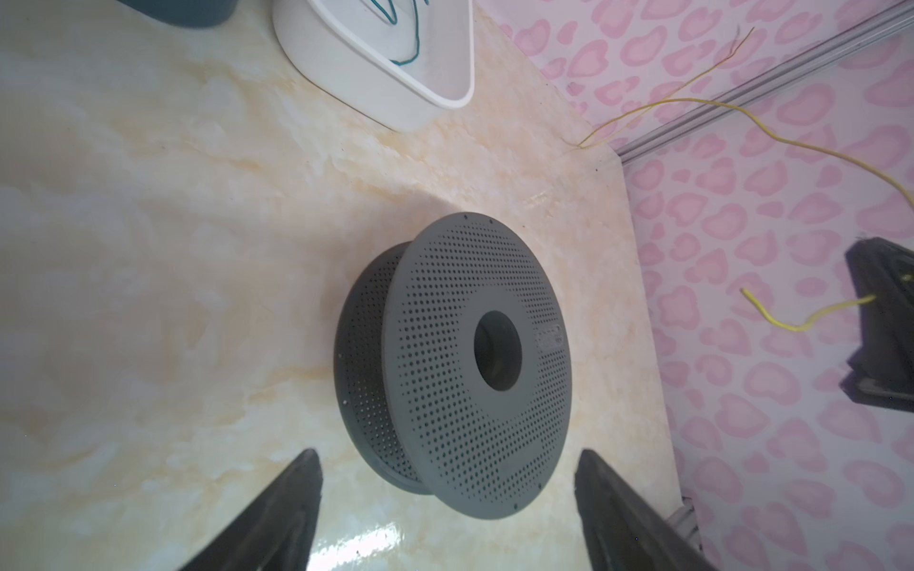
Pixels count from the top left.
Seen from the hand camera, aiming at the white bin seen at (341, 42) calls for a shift up.
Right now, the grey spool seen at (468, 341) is 12.3 centimeters from the gripper tips.
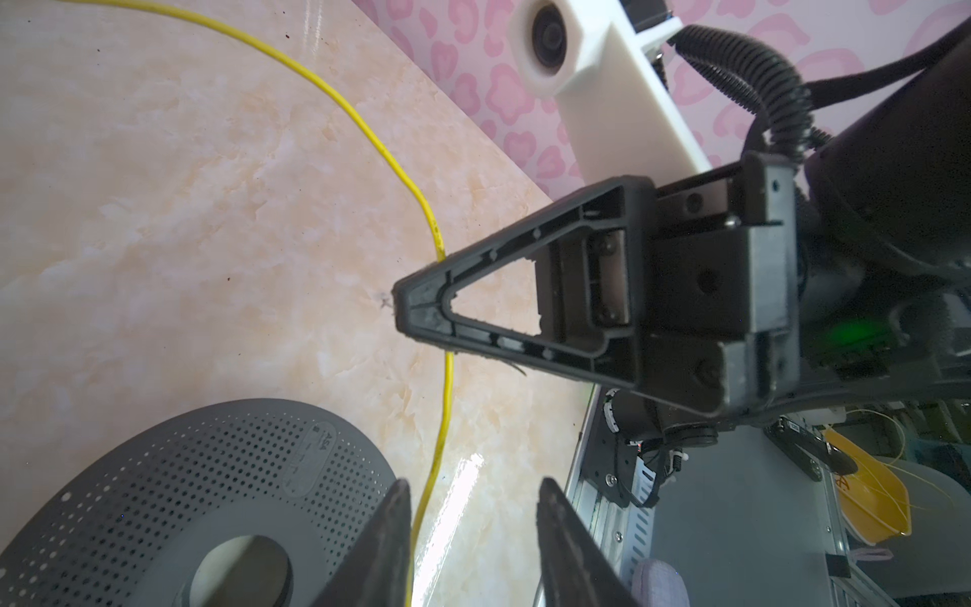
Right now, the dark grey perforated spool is 17.8 centimeters from the gripper tips.
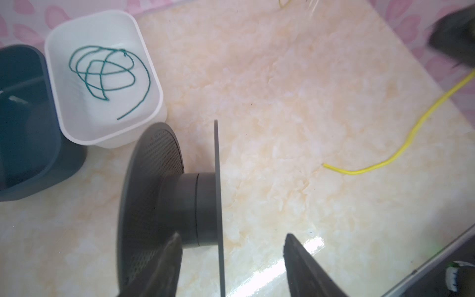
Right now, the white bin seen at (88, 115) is 37.8 centimeters from the gripper tips.
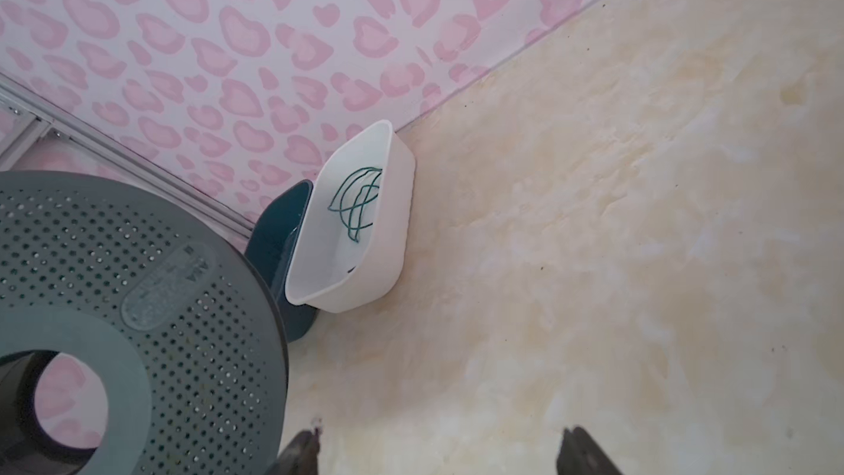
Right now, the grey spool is 18.6 centimeters from the gripper tips.
